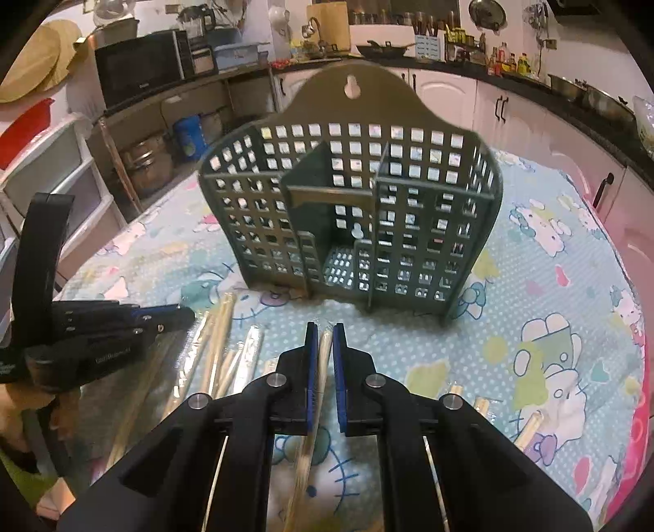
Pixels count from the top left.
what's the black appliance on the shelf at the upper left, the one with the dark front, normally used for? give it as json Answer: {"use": "heating food"}
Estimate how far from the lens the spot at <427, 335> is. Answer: Maybe 6.5 in.
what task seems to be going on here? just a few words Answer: sorting wrapped chopsticks into a basket
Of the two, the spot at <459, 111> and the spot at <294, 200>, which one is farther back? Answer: Farther: the spot at <459, 111>
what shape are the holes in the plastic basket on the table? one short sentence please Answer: the holes are mostly small squares or rectangles.
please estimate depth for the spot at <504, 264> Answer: It's about 7.8 in away.
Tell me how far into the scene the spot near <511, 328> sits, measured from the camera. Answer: 6.0 in from the camera.
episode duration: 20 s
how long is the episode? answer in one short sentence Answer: the episode is 20 s long.
